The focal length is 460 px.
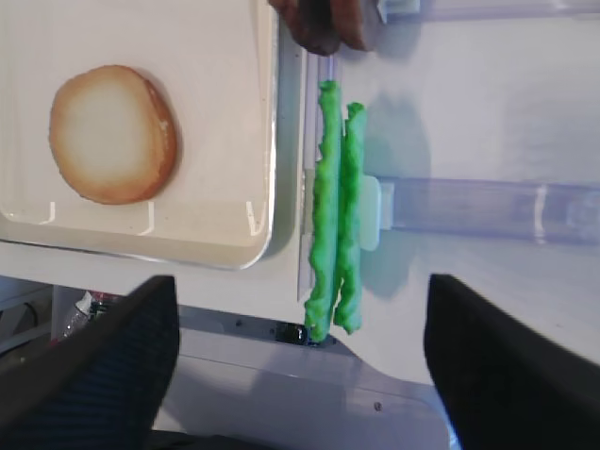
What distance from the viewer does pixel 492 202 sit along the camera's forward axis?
268mm

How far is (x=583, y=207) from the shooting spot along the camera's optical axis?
256 mm

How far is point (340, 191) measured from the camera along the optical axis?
0.189 metres

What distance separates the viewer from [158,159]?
1.013ft

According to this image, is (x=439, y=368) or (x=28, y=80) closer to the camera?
(x=439, y=368)

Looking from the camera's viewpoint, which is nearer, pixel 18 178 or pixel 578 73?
pixel 578 73

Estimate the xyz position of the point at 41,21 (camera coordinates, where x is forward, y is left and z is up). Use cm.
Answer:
(34.0, 19.2, 15.1)

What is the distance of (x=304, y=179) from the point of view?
0.300 metres

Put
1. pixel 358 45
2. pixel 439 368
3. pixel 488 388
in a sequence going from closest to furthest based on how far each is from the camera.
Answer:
pixel 488 388 < pixel 439 368 < pixel 358 45

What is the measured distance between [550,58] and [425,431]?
1.391 feet

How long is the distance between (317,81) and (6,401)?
257 millimetres

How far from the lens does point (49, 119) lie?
348mm

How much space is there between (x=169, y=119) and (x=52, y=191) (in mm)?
118

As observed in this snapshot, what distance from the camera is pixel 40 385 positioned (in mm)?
70

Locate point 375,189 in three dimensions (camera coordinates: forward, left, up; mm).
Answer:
(230, -38, 18)

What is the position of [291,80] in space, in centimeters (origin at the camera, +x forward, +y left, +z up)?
(29.3, 0.5, 9.3)

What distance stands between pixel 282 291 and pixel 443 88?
164 millimetres

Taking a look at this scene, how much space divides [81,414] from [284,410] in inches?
21.16

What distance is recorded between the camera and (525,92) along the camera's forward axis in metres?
0.256

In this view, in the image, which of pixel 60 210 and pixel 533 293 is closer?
pixel 533 293

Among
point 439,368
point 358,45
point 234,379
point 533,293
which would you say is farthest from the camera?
point 234,379

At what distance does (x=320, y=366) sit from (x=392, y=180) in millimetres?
337

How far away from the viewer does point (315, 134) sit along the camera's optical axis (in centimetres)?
29.4
